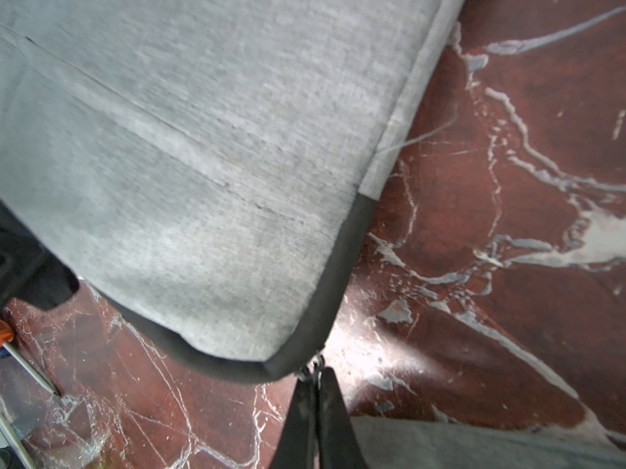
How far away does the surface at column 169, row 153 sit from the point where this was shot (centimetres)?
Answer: I'd say 8.5 cm.
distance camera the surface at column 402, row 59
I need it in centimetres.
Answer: I'd estimate 7.8 cm.
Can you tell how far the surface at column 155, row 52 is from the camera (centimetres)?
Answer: 8.9 cm.
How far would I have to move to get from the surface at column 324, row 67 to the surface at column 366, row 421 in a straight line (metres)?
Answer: Around 0.132 m.
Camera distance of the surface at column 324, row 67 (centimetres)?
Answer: Roughly 7.8 cm.
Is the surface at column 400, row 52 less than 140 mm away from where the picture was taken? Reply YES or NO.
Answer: YES
